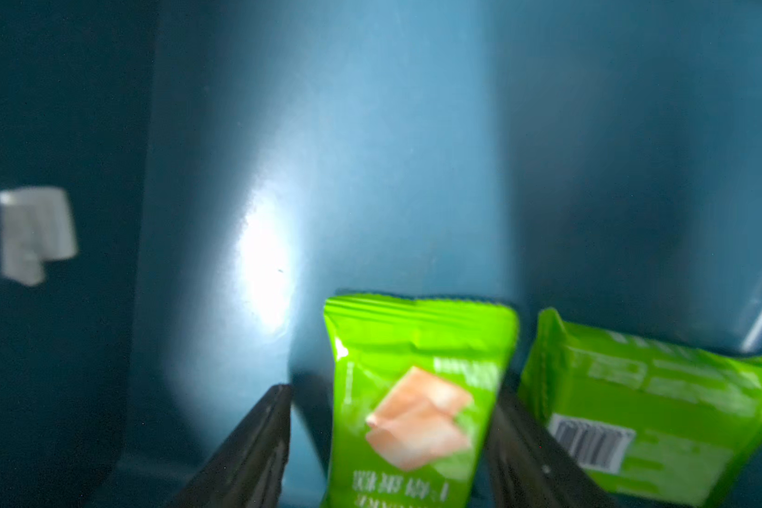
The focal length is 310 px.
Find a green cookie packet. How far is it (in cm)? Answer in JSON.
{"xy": [413, 400], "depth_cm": 8.4}
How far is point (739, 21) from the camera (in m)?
0.083
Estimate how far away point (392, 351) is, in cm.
8.4
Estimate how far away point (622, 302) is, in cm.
9.8
